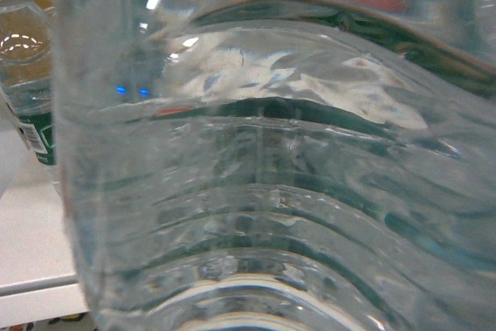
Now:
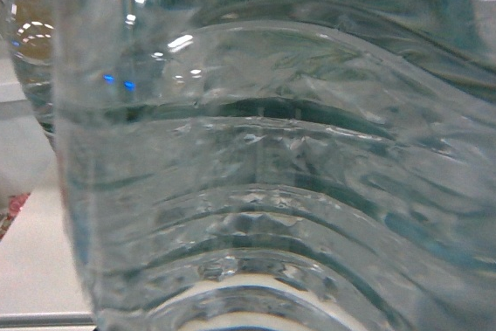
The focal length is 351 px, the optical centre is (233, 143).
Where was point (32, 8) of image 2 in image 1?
[11, 21]
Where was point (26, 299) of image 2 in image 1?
[7, 275]
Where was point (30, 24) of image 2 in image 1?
[8, 36]
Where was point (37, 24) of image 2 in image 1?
[14, 36]
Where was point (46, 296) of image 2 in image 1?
[26, 270]
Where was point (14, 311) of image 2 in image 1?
out of view
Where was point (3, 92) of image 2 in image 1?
out of view
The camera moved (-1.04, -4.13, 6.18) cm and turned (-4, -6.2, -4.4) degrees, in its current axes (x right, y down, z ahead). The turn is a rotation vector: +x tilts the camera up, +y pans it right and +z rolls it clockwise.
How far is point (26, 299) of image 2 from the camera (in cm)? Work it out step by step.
Match in image 1: (7, 275)
Lens distortion: small
Without the rotation = (7, 275) rotated by (4, 6.2, 4.4) degrees = (54, 226)
Disparity in y = 226 - 299 = -73 px
Pixels from centre = 226 - 143 = 83 px
Depth = (focal length * move down - pixels from centre * move ahead) / disparity = (351 * (-4.13) - 83 * 6.18) / (-73) = (-1449.63 - 512.94) / (-73) = -1962.57 / (-73) = 26.9 cm
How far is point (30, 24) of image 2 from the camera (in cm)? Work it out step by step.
Match in image 1: (8, 36)
Lens distortion: small
Without the rotation = (8, 36) rotated by (4, 6.2, 4.4) degrees = (63, 1)
Disparity in x = 63 - 30 = 33 px
Pixels from centre = 63 - 233 = -170 px
Depth = (focal length * move right - pixels from centre * move ahead) / disparity = (351 * (-1.04) - (-170) * 6.18) / 33 = (-365.04 - (-1050.6)) / 33 = 685.56 / 33 = 20.8 cm
